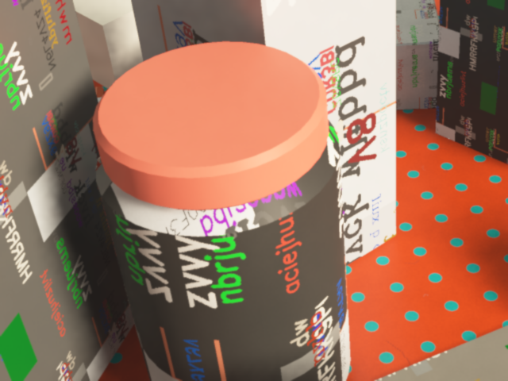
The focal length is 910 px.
camera distance: pixel 501,123 less than the jar seen at 227,214?
=> No.
Depth of pixel 1,286 from the viewer (centimetres)? Round it.
=> About 27 cm from the camera.
Given 70 cm, is pixel 87,211 nearer the camera than that?
=> Yes.
What's the distance from my viewpoint to pixel 352,346 (centimetres)? Round it.
=> It's 34 cm away.
Give the depth of pixel 436,182 relative to the camera. In centimetres, please. Round it.
=> Estimated at 41 cm.
How far does the camera sit from pixel 352,303 (centimetres)? Round it.
=> It's about 36 cm away.
